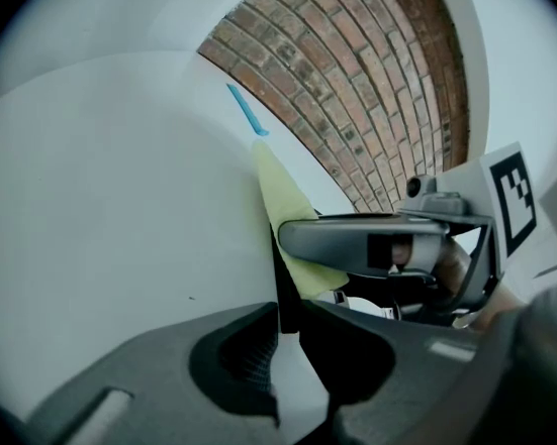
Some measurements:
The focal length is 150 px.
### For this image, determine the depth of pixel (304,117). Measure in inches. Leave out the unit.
16.4

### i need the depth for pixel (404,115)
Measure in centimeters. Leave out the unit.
37.5

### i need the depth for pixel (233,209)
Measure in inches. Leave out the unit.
4.9

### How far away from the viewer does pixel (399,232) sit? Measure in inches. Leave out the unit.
2.6

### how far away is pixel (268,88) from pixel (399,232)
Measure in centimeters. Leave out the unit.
48.1

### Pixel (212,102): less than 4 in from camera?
No

